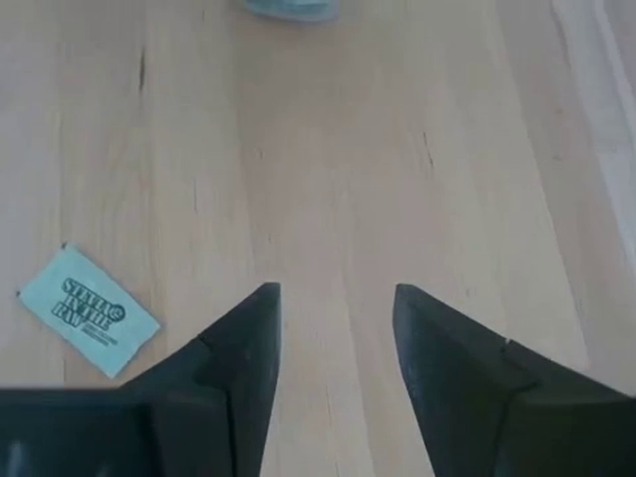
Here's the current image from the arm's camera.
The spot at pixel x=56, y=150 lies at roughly 22 centimetres from the camera.
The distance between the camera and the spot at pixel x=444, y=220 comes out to 26 centimetres.
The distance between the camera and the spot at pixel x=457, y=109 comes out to 28 centimetres.
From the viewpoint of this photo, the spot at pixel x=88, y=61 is 23 centimetres away.
